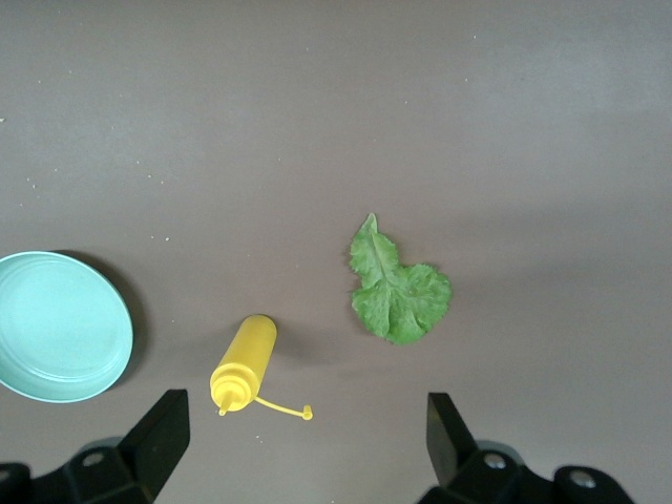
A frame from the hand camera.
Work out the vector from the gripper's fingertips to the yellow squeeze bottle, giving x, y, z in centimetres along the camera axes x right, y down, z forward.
[-8.5, 5.7, 21.6]
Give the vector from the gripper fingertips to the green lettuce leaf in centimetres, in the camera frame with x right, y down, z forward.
[8.8, 0.1, 34.5]
